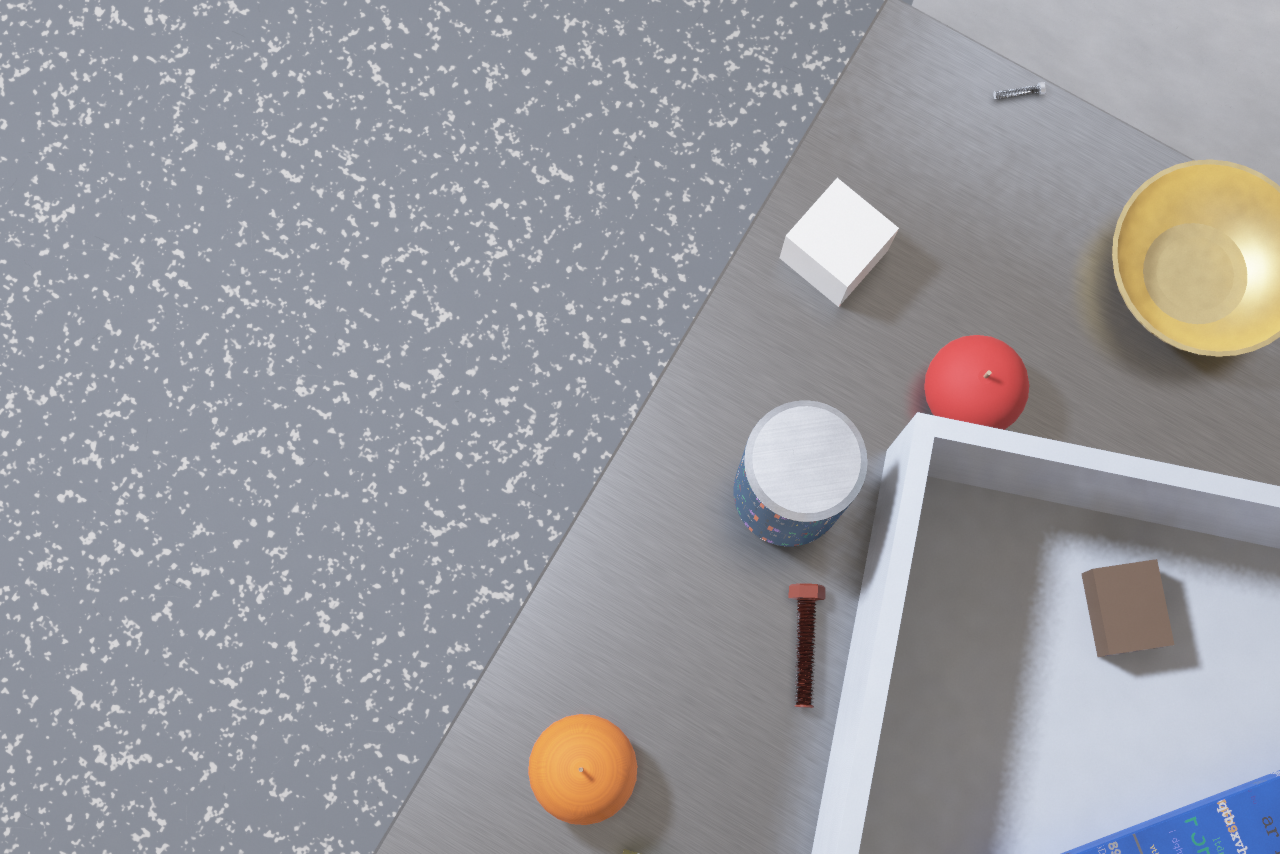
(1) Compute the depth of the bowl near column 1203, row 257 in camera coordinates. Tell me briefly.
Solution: Approximately 109.1 cm.
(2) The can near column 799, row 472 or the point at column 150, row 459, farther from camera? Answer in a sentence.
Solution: It would be the point at column 150, row 459.
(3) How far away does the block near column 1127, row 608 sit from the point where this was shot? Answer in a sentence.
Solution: It's 102.5 cm away.
